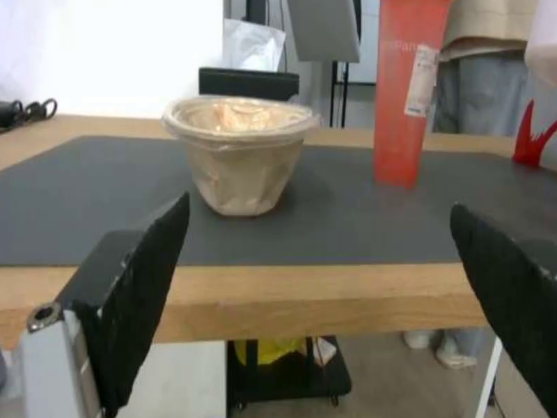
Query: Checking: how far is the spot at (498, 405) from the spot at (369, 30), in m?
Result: Approximately 2.202 m.
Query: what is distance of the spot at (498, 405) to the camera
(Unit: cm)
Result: Depth: 113.6 cm.
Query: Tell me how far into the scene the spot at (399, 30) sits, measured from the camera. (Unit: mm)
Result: The spot at (399, 30) sits about 374 mm away.
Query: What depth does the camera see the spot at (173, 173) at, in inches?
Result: Approximately 16.7 in.
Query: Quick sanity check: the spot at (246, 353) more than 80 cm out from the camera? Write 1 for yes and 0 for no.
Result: 1
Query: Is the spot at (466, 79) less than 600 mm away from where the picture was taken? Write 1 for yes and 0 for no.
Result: 0
